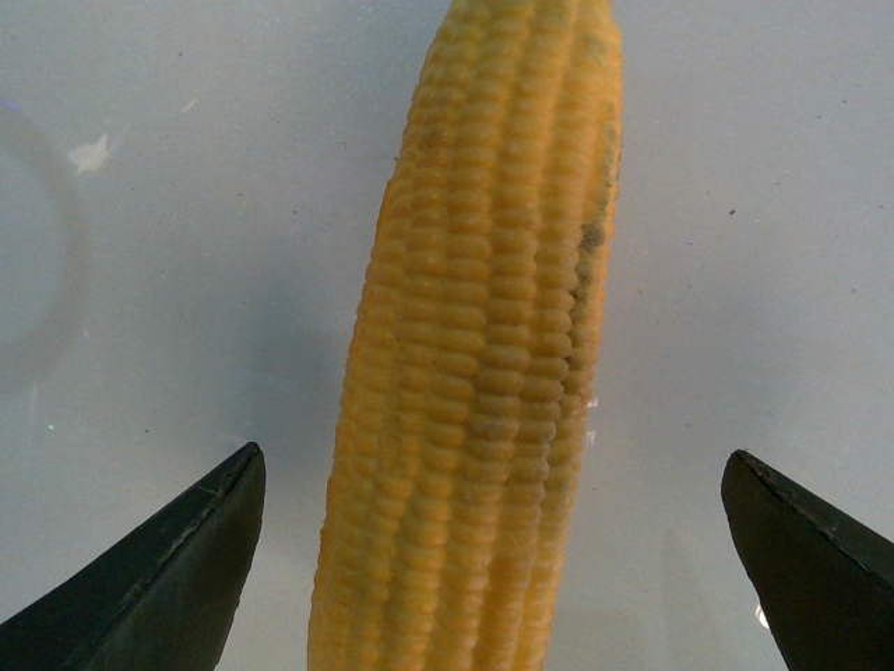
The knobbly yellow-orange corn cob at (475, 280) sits 0.089 m from the camera.
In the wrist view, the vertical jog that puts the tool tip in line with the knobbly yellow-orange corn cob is 0.034 m up.
